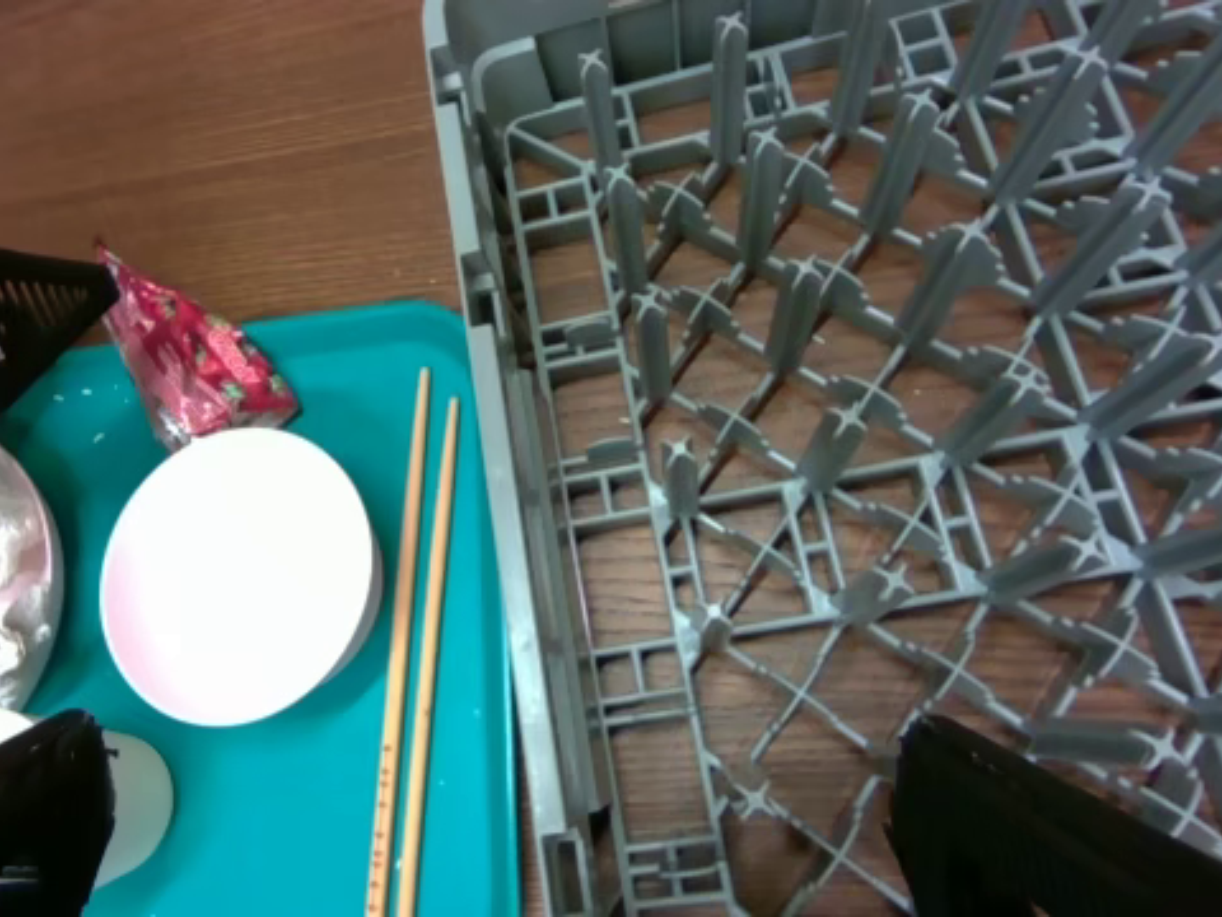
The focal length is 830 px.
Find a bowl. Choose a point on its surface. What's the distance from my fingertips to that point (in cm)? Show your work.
Where the fingertips would meet: at (497, 758), depth ≈ 9.5 cm
Bowl: at (243, 561), depth ≈ 37.2 cm
Ahead = object depth − fingertip depth = 37.2 − 9.5 = 27.7 cm
Right of the fingertips ≈ -11.5 cm
Down from the fingertips ≈ 1.3 cm
Straight-line distance = √(ahead² + right² + down²) = √(27.7² + (-11.5)² + 1.3²) = 30.0 cm
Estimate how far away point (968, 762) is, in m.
0.081
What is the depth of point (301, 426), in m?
0.400
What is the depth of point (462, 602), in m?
0.357
